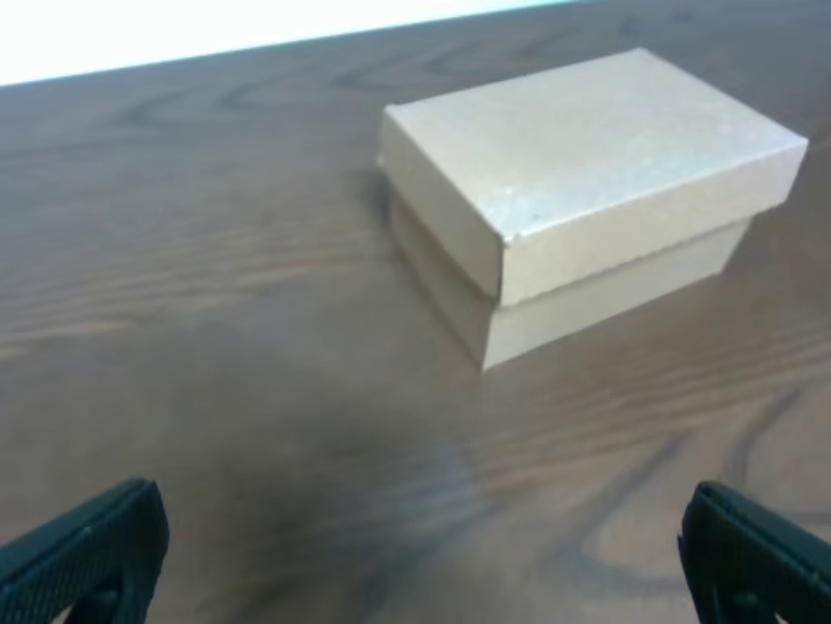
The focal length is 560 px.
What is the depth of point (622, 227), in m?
0.276
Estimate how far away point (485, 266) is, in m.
0.268
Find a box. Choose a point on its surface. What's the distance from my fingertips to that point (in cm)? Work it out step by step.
Where the fingertips would meet: at (414, 512), depth ≈ 9.5 cm
Box: at (575, 170), depth ≈ 28.3 cm
Ahead = object depth − fingertip depth = 28.3 − 9.5 = 18.8 cm
Right of the fingertips ≈ 7.9 cm
Down from the fingertips ≈ -10.5 cm
Total distance = √(ahead² + right² + down²) = √(18.8² + 7.9² + (-10.5)²) = 22.9 cm
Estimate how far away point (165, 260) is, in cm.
38.7
